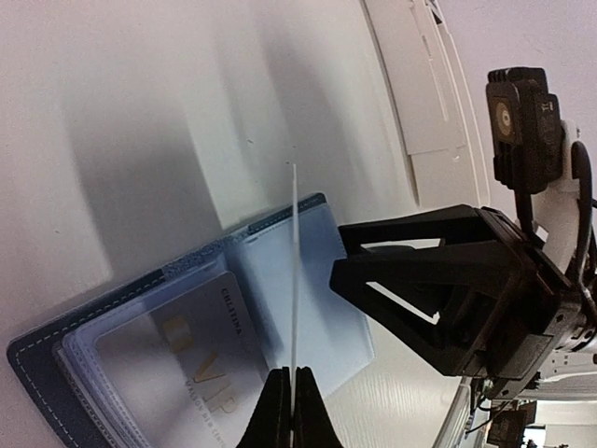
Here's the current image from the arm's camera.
(1) Say the depth of the credit card @ (294,281). Measure in millimeters. Roughly is fine. Tell me briefly.
Solution: Depth: 139 mm.
(2) Estimate the camera's range to the spot at (271,377). Measure in millimeters. Roughly is fine. Tell me briefly.
Solution: The camera is 84 mm from the spot at (271,377).
(3) Please report the distance between the lens and the spot at (122,231). Measure in millimeters. Roughly is fine. Tell me briefly.
Solution: About 96 mm from the camera.
